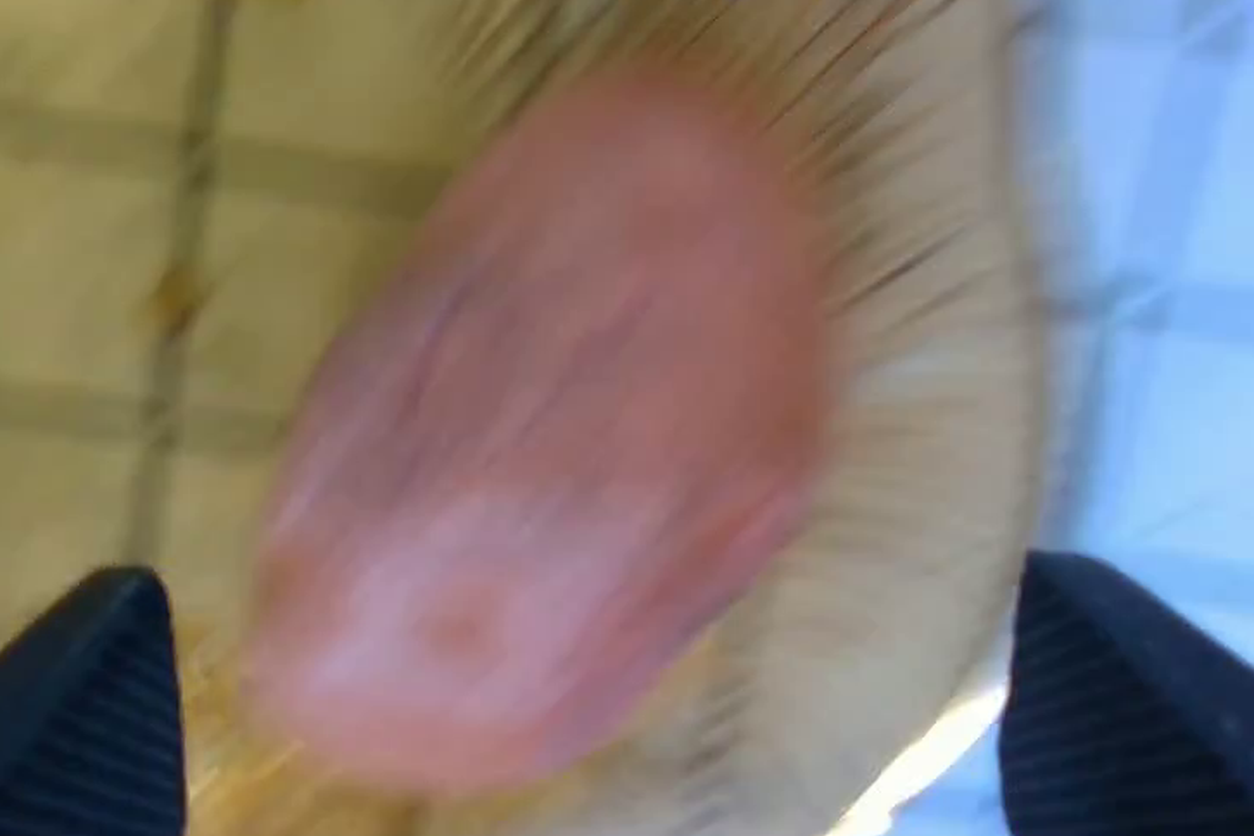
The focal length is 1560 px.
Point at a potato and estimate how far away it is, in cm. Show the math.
Position in the image: (565, 410)
Opposite edges: (365, 312), (738, 593)
Span in the image = √((738 − 365)² + (593 − 312)²) = 467 px
Real span ≈ 6.3 cm
Distance from the camera = focal length × real span / span in the image = 1560 × 6.3 / 467 = 21.0 cm
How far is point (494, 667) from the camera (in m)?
0.205
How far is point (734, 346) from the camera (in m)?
0.204
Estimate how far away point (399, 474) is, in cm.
20.0
